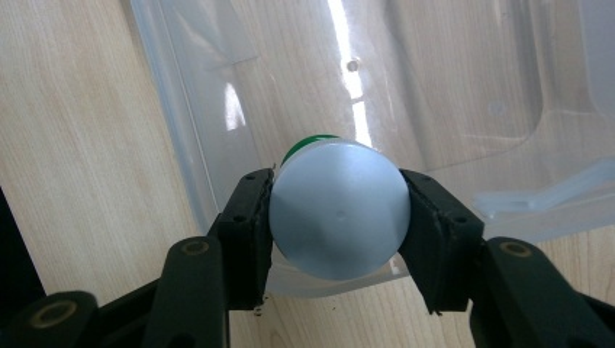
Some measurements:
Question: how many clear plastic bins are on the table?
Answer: There is one clear plastic bin.

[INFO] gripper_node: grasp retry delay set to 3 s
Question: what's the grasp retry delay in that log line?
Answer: 3 s

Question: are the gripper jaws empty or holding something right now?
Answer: holding something

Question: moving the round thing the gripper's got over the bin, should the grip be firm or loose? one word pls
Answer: Firm

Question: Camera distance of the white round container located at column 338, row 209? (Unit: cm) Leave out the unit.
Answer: 8.6

